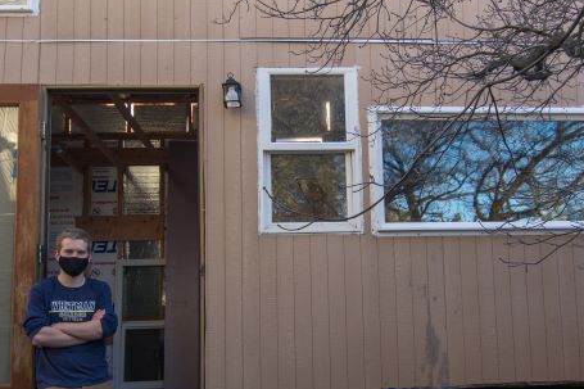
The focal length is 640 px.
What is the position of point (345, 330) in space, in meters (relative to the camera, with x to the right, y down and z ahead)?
(0.37, 0.94, 4.32)

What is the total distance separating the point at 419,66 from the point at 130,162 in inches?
171

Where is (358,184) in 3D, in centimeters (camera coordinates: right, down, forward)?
(48, -7, 452)

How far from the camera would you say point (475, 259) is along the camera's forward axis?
4504 millimetres

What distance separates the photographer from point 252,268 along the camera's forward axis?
4.37m

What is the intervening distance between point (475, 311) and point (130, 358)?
4473 millimetres

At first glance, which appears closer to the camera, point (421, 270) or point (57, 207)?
point (421, 270)

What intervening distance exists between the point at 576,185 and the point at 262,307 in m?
2.23

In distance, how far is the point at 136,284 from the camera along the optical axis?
25.1 feet

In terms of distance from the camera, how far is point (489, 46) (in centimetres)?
435

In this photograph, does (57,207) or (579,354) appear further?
(57,207)

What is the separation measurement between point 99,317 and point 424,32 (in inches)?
122

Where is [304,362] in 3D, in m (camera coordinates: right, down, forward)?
(0.09, 1.14, 4.25)

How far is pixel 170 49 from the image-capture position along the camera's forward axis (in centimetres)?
470

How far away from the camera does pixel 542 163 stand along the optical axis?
15.3 feet

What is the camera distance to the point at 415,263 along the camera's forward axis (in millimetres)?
4455

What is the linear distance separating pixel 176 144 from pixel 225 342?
157 inches

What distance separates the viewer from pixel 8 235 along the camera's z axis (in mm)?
4347

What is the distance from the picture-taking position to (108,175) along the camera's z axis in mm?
8002

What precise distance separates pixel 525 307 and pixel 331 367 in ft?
4.78
